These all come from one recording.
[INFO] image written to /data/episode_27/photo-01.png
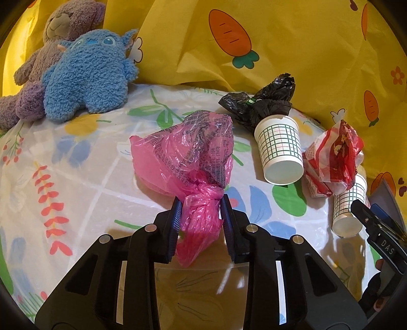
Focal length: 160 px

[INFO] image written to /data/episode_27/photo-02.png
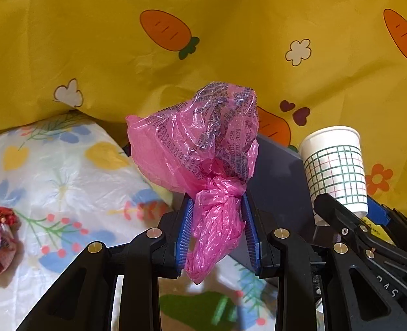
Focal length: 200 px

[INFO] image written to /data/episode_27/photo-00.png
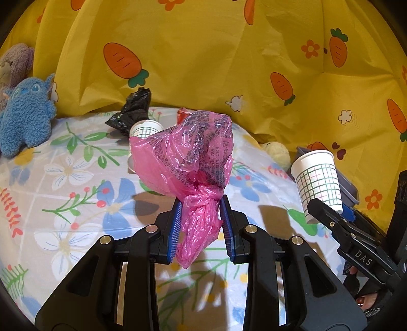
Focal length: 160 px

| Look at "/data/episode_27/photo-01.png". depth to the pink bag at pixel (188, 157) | 0.092 m |
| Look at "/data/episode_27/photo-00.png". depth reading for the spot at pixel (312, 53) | 0.364 m |
